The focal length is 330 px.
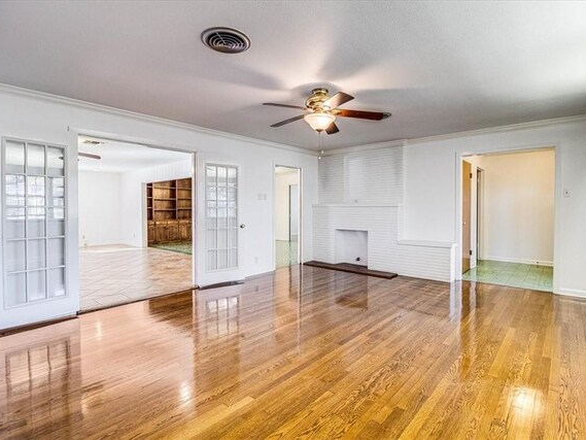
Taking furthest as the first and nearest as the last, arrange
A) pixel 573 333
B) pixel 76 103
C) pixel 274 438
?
1. pixel 76 103
2. pixel 573 333
3. pixel 274 438

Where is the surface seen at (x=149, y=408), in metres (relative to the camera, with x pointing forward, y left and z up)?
(2.08, 0.90, -1.18)

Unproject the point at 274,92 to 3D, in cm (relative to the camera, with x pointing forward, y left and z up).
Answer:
(352, 20, 137)

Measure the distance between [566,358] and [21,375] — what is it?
14.2 feet

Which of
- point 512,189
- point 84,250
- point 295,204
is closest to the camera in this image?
point 512,189

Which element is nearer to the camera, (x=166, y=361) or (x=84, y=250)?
(x=166, y=361)

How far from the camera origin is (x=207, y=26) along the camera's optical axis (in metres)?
2.30

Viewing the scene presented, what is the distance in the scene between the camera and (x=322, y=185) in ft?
24.4

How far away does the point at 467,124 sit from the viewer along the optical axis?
189 inches

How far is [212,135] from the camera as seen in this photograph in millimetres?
5408

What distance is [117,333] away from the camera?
10.9ft

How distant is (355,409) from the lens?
205 centimetres

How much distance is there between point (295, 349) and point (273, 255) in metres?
3.64

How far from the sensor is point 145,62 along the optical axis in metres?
2.87

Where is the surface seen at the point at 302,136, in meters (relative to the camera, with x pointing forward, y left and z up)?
(5.80, -0.17, 1.48)

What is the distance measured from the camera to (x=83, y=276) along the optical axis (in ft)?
19.8

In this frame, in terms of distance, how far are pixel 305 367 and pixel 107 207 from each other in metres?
10.9

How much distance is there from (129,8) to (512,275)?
6604mm

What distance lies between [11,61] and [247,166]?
354 centimetres

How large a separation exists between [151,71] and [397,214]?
4.58 meters

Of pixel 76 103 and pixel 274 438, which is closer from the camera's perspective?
pixel 274 438

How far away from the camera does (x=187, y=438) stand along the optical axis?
5.91 ft

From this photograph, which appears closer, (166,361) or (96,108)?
(166,361)
